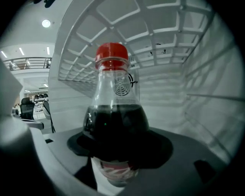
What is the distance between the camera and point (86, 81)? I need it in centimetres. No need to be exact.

About 24 centimetres.

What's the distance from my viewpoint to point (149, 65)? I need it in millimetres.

About 119 millimetres.

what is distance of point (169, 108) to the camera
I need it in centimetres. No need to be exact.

About 12 centimetres.

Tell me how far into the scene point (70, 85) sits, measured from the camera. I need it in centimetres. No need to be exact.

About 20 centimetres.

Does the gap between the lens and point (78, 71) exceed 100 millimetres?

Yes.

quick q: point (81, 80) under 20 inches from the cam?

Yes.

